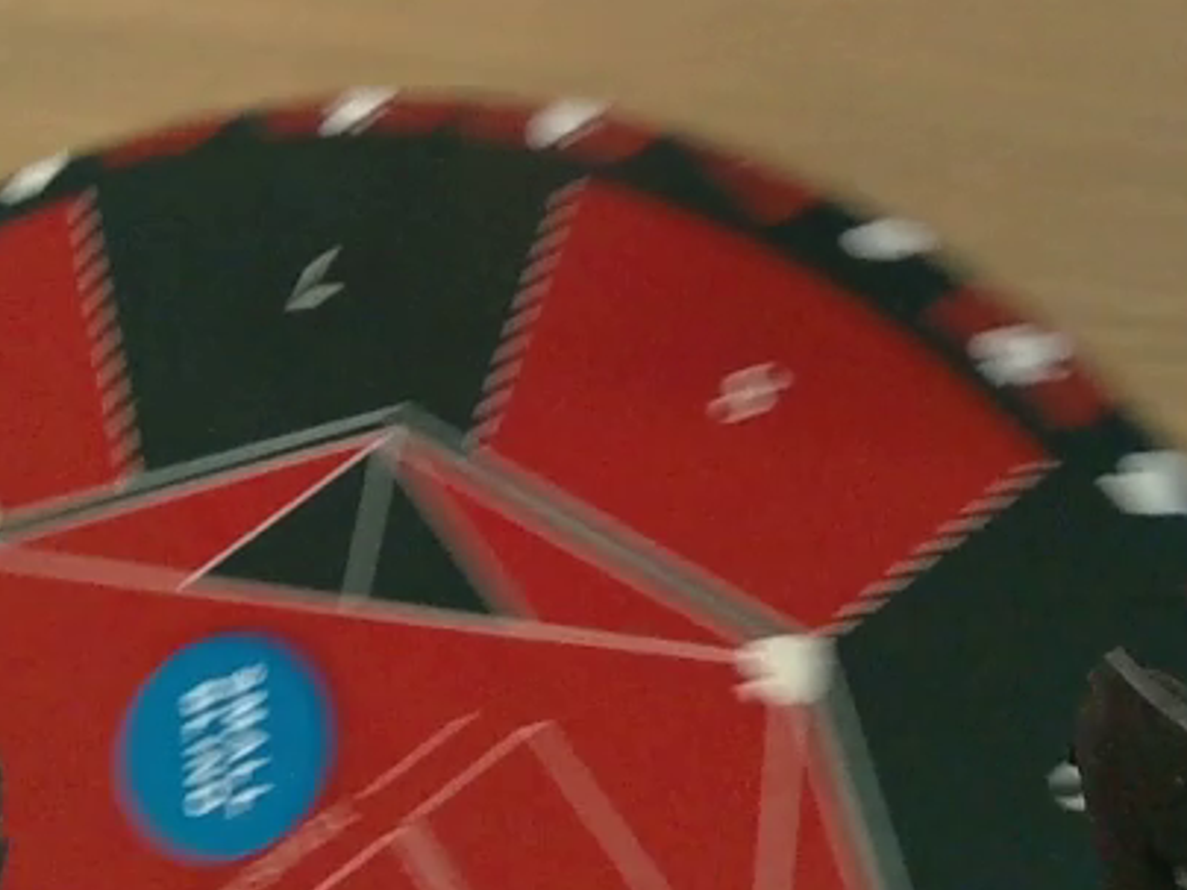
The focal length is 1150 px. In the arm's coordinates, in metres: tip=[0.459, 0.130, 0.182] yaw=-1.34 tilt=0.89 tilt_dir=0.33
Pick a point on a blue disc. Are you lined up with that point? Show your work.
Blue disc: at (224, 744)
Going straight down, the gripper lands at: (636, 817)
Gap right in the picture ≈ -0.093 m
Gap up in the picture ≈ 0.017 m
Picture right, in the arm's axes = (cos(yaw), sin(yaw)) = (cos(-1.34), sin(-1.34)) = (0.229, -0.973)
Picture up, in the arm's axes = (-sin(yaw), cos(yaw)) = (0.973, 0.229)
Move = gap right × picture right + gap up × picture up = -0.093 × (0.229, -0.973) + 0.017 × (0.973, 0.229) = (-0.005, 0.094) m
New position = tip + move = (0.459, 0.130) + (-0.005, 0.094) = (0.454, 0.224) m
Length of the move = √((-0.005)² + 0.094²) = 0.094 m
Lined up (within 0.02 m)? 0.094 ≥ 0.02, so no
